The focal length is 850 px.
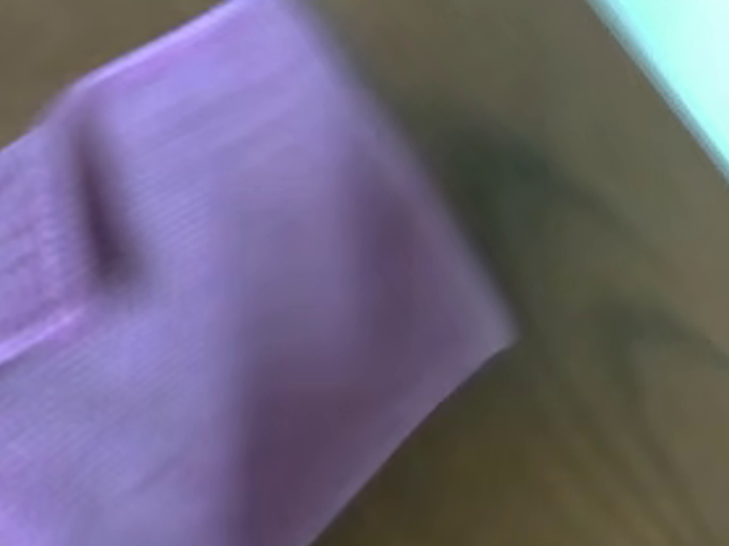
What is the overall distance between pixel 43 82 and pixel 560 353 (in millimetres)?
179

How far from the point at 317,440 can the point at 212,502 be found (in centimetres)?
3.0

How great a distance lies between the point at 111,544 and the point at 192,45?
116mm

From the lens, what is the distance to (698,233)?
340 millimetres

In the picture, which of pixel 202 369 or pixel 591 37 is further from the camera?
pixel 591 37

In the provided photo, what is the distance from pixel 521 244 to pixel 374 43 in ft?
0.28

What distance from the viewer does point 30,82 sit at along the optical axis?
0.807 ft

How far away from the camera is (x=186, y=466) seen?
0.20 meters

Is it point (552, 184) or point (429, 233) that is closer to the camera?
point (429, 233)

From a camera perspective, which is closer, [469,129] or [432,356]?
[432,356]

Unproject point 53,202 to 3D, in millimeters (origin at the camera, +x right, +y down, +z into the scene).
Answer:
(-64, -15, 199)

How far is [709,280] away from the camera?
1.106 ft

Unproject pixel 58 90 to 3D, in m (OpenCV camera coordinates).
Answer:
(-0.078, -0.048, 0.249)

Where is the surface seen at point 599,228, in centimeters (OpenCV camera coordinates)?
(9.0, -1.7, 31.7)

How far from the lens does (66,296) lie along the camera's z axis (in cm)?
19.5

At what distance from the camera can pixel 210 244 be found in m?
0.21

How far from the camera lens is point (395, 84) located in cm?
29.2

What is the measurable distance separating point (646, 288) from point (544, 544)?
10.8 centimetres

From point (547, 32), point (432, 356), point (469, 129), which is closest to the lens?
point (432, 356)

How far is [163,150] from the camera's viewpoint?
0.691ft

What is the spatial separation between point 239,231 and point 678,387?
0.19 meters

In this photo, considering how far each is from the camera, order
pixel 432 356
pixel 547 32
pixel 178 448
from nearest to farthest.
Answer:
pixel 178 448 → pixel 432 356 → pixel 547 32

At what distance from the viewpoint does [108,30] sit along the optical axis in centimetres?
25.7
